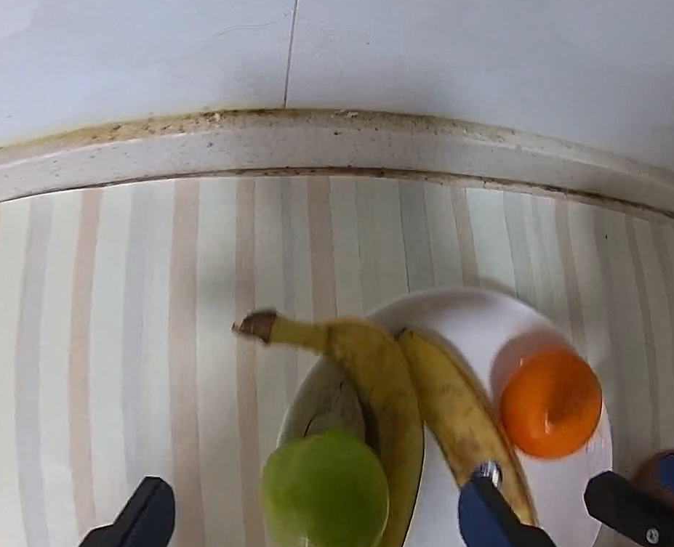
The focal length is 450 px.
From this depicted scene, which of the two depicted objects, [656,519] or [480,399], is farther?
[480,399]

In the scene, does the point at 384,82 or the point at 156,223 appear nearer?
the point at 384,82

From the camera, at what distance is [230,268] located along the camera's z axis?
253 mm

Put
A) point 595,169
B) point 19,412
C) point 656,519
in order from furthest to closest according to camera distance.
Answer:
point 595,169 → point 19,412 → point 656,519

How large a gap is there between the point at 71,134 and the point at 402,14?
187mm

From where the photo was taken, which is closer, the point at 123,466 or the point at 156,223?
the point at 123,466

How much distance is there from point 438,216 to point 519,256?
63 millimetres

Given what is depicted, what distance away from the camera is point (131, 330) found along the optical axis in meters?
0.233

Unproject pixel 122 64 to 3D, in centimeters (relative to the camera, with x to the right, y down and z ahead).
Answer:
(-10.0, -10.7, 18.2)

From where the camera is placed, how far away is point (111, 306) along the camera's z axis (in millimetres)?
235

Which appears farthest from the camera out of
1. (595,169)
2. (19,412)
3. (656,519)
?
(595,169)

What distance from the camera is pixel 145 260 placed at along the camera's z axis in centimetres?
24.6

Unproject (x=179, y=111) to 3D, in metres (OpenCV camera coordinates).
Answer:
(-0.085, -0.094, 0.228)

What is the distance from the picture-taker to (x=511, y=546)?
7.4cm

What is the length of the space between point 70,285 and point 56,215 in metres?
0.051

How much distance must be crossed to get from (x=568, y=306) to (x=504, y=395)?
108mm

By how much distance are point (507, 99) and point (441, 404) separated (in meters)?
0.177

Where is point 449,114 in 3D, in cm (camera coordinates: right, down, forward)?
(6.8, -9.8, 25.3)

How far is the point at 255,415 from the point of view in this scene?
0.755 ft

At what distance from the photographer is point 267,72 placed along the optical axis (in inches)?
8.25

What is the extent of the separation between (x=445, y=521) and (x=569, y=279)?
0.617 feet

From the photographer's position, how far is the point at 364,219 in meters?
0.276

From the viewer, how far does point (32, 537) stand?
0.183m
